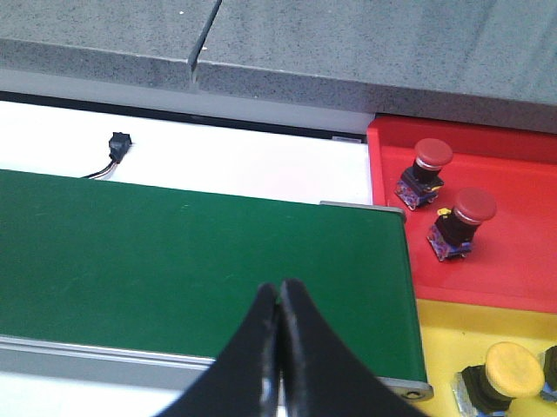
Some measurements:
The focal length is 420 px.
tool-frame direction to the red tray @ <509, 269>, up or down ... down
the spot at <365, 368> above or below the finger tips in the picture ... below
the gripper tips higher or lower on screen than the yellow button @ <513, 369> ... higher
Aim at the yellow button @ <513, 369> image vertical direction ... down
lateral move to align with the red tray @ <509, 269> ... right 23 centimetres
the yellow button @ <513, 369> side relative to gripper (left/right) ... right
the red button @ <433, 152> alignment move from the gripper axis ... right 16 centimetres, then down 4 centimetres
